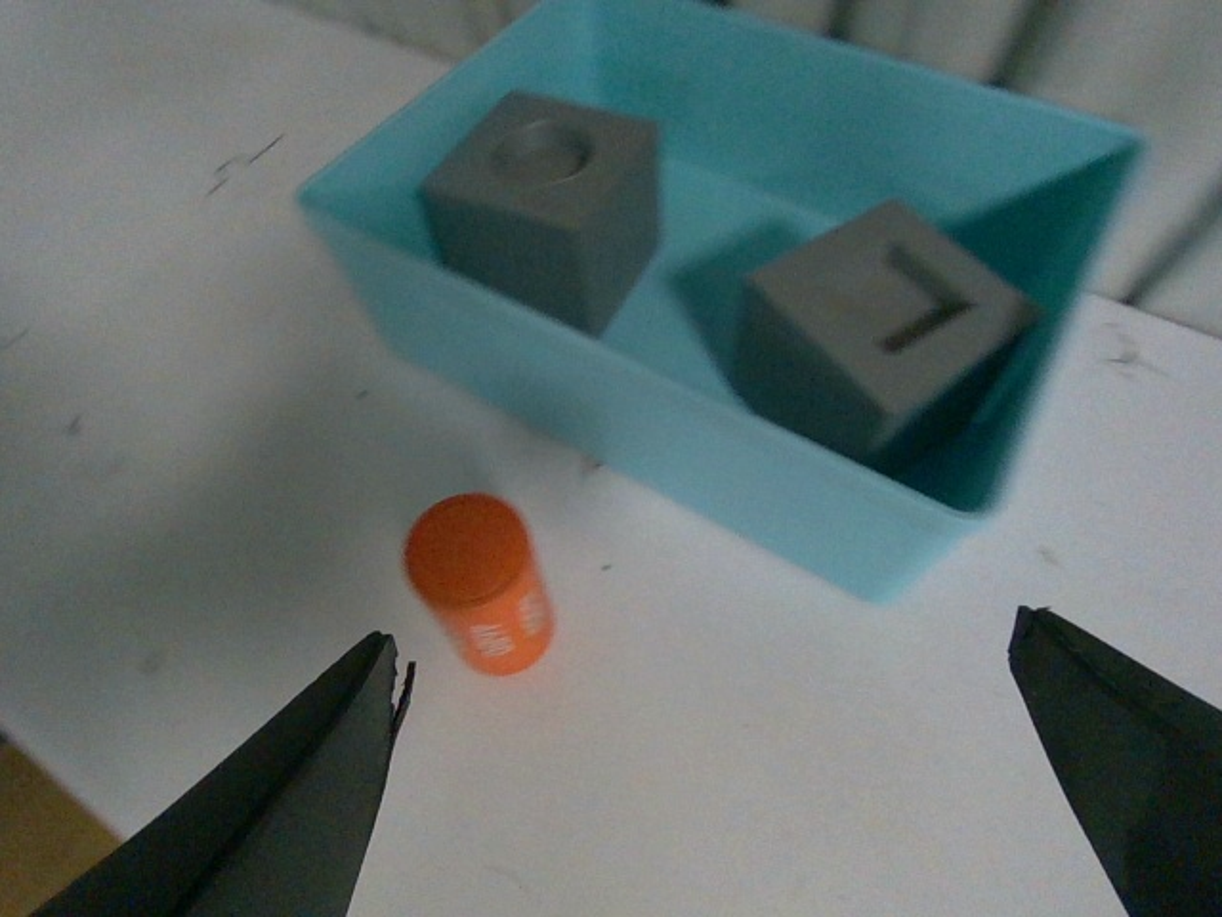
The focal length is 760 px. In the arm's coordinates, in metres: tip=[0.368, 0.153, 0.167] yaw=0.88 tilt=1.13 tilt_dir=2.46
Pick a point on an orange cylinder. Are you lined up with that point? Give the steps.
Orange cylinder: at (468, 554)
Going straight down, the gripper lands at: (639, 867)
Gap right in the picture ~ -0.060 m
Gap up in the picture ~ 0.089 m
Picture right, in the arm's axes = (cos(yaw), sin(yaw)) = (cos(0.88), sin(0.88)) = (0.637, 0.771)
Picture up, in the arm's axes = (-sin(yaw), cos(yaw)) = (-0.771, 0.637)
Move = gap right * picture right + gap up * picture up = -0.060 * (0.637, 0.771) + 0.089 * (-0.771, 0.637) = (-0.107, 0.010) m
New position = tip + move = (0.368, 0.153) + (-0.107, 0.010) = (0.261, 0.163) m
Distance to move = sqrt((-0.107)**2 + 0.010**2) = 0.107 m
Lined up (within 0.02 m)? 0.107 >= 0.02, so no
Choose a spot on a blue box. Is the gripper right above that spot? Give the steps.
Blue box: at (739, 104)
Going straight down, the gripper lands at: (639, 867)
Gap right in the picture ~ 0.061 m
Gap up in the picture ~ 0.391 m
Picture right, in the arm's axes = (cos(yaw), sin(yaw)) = (cos(0.88), sin(0.88)) = (0.637, 0.771)
Picture up, in the arm's axes = (-sin(yaw), cos(yaw)) = (-0.771, 0.637)
Move = gap right * picture right + gap up * picture up = 0.061 * (0.637, 0.771) + 0.391 * (-0.771, 0.637) = (-0.263, 0.296) m
New position = tip + move = (0.368, 0.153) + (-0.263, 0.296) = (0.105, 0.449) m
Distance to move = sqrt((-0.263)**2 + 0.296**2) = 0.396 m
Lined up (within 0.02 m)? 0.396 >= 0.02, so no
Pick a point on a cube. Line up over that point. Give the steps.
Cube: at (541, 205)
Going straight down, the gripper lands at: (639, 867)
Gap right in the picture ~ -0.046 m
Gap up in the picture ~ 0.269 m
Picture right, in the arm's axes = (cos(yaw), sin(yaw)) = (cos(0.88), sin(0.88)) = (0.637, 0.771)
Picture up, in the arm's axes = (-sin(yaw), cos(yaw)) = (-0.771, 0.637)
Move = gap right * picture right + gap up * picture up = -0.046 * (0.637, 0.771) + 0.269 * (-0.771, 0.637) = (-0.237, 0.136) m
New position = tip + move = (0.368, 0.153) + (-0.237, 0.136) = (0.131, 0.289) m
Distance to move = sqrt((-0.237)**2 + 0.136**2) = 0.273 m
Lined up to begin with (within 0.02 m)? 0.273 >= 0.02, so no
